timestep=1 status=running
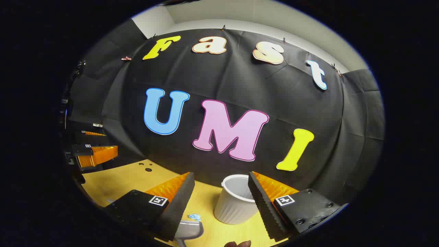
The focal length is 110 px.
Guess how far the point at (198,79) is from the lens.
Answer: 557 millimeters
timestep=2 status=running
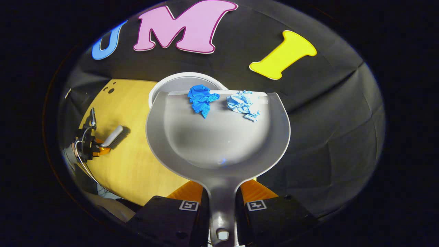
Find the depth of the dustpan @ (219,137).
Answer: 166 millimeters
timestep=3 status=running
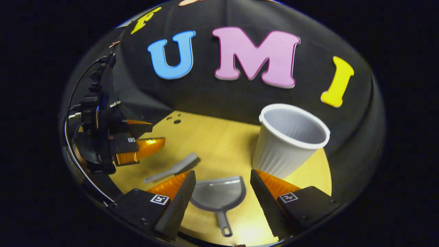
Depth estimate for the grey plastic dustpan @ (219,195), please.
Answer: 300 millimeters
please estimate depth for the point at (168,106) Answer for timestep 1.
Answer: 605 millimeters
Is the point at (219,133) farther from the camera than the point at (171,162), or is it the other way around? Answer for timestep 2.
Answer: the point at (219,133)
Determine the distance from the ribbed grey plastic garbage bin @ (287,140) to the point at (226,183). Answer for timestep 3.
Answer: 267 millimeters
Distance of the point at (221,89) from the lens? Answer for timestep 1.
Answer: 546 millimeters
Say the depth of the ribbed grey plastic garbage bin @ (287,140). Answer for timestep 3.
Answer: 205 millimeters
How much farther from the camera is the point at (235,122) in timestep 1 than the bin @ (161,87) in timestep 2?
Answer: 279 millimeters
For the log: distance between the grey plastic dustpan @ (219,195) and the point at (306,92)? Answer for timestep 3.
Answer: 572 millimeters
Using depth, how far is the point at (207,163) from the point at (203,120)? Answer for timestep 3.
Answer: 317 millimeters
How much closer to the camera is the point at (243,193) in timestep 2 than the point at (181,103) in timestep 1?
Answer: 499 millimeters
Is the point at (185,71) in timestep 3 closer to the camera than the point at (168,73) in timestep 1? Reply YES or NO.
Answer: YES
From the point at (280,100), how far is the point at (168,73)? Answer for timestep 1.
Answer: 693 millimeters
